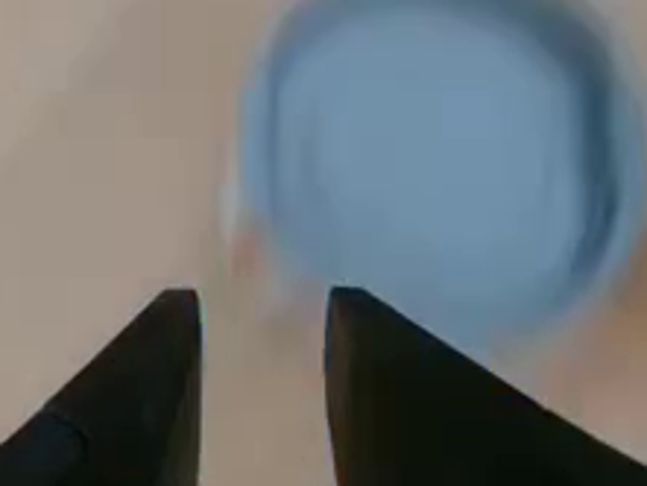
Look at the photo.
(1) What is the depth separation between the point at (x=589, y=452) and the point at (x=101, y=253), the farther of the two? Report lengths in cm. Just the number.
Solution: 12.1
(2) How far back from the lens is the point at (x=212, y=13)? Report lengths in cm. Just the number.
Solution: 20.6
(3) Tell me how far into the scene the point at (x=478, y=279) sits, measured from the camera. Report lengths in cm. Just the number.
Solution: 14.8
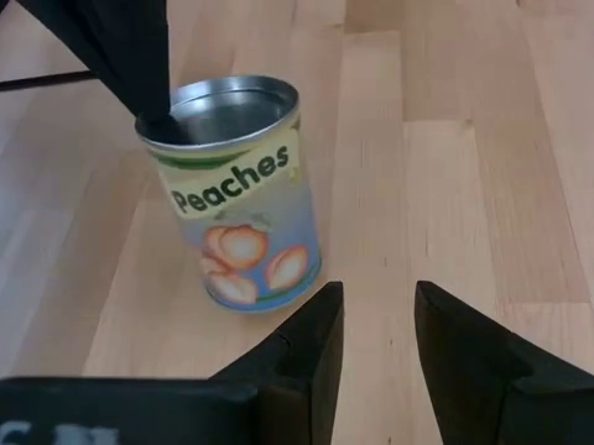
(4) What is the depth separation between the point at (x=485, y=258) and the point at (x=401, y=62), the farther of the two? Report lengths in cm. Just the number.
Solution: 8.9
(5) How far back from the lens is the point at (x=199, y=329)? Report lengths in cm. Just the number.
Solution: 23.9
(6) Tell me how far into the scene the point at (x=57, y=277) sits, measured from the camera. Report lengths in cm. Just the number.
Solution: 28.2
